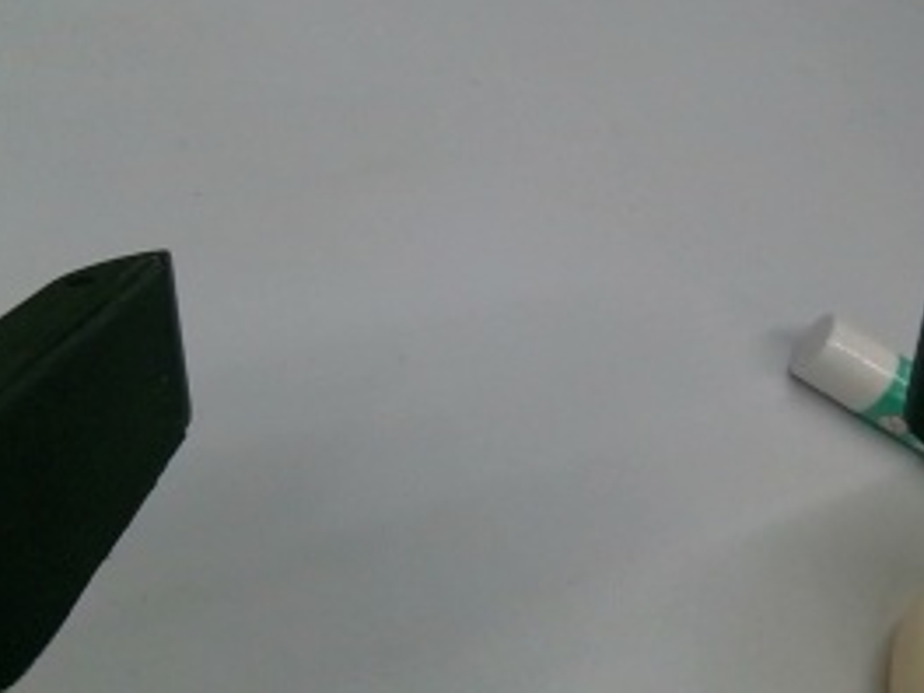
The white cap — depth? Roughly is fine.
about 257 millimetres

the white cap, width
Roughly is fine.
about 23 millimetres

